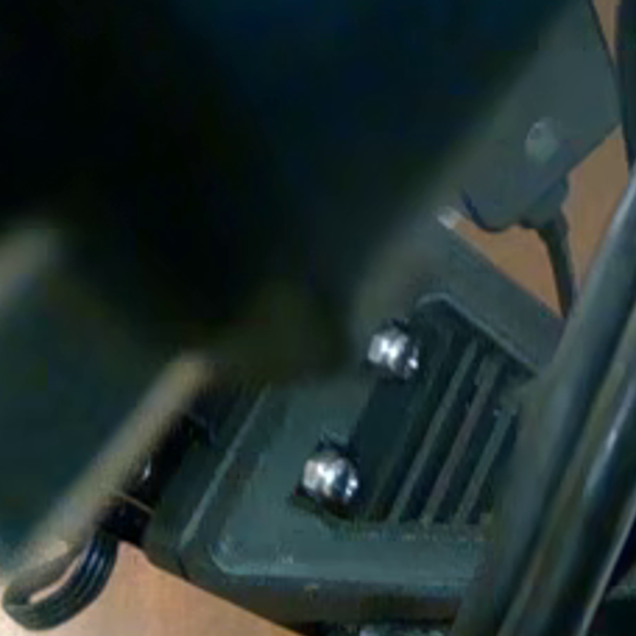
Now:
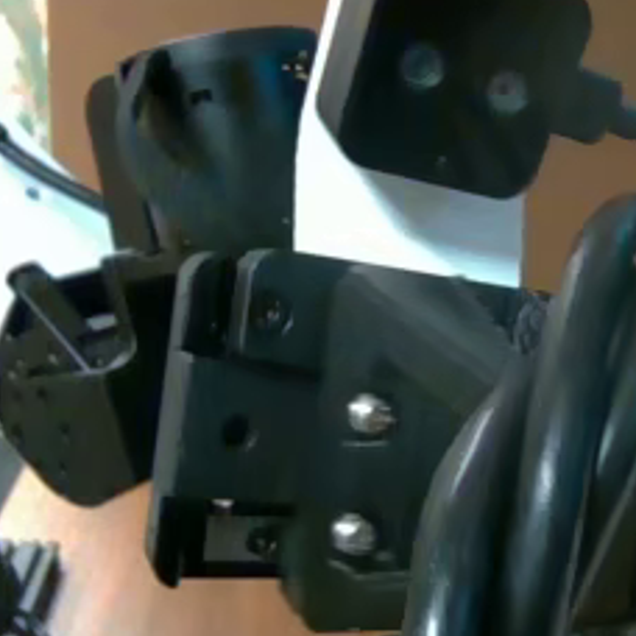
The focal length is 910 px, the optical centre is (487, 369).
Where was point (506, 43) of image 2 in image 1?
moved
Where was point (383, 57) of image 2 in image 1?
moved
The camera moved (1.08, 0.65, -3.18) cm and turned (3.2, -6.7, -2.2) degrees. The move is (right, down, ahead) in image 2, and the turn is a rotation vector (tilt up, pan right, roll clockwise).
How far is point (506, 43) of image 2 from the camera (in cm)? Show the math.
Match in image 1: it moved, so can't triangulate
Depth by eye ≈ 18.0 cm
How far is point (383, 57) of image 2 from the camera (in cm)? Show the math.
Match in image 1: it moved, so can't triangulate
Depth by eye ≈ 17.2 cm
